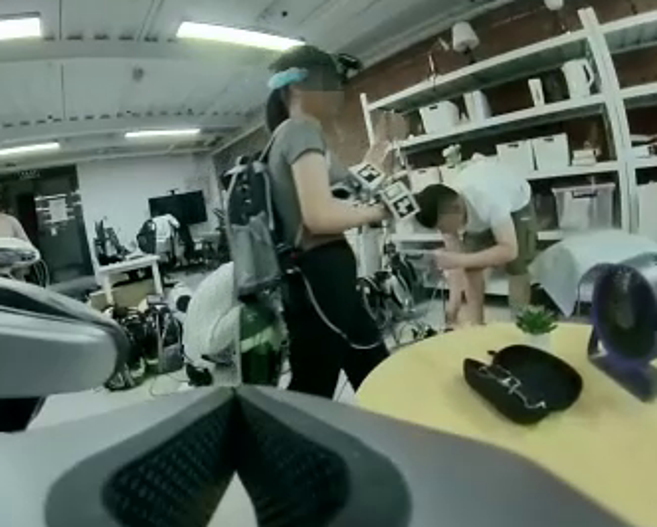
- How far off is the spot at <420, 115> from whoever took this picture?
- approximately 2.72 m
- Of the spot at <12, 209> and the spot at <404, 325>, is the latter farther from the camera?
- no
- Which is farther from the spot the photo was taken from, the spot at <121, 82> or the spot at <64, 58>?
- the spot at <121, 82>
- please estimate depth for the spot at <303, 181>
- approximately 0.73 m
